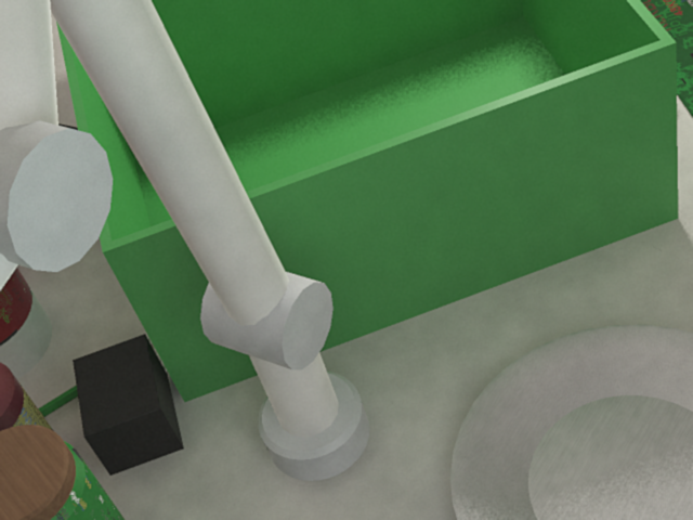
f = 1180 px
(1) How far into the scene is the spot at pixel x=401, y=518, counting from the camera?
Solution: It's roughly 30.7 inches from the lens.
(2) Does the gap between the lens and the box at pixel x=127, y=405 exceed 20 inches? (Y/N)
Solution: Y.
(3) How far does the spot at pixel x=692, y=450 lie from the point of view of this shot?
Solution: That's 30.0 inches.
(4) Which is further off, the spot at pixel x=86, y=124 or the spot at pixel x=63, y=111?
Solution: The spot at pixel x=63, y=111 is further.
(5) Find out if the spot at pixel x=266, y=420 is farther than 50 inches from the camera
(Y/N)
Solution: N.
(6) What's the z-distance of the spot at pixel x=135, y=511 from the camera?
Solution: The depth is 32.6 inches.
(7) How far off is the box at pixel x=127, y=405 from the spot at pixel x=692, y=450?
Solution: About 15.1 inches apart.
(8) Does the gap between the lens and the spot at pixel x=534, y=499 exceed 70 inches? (Y/N)
Solution: N.
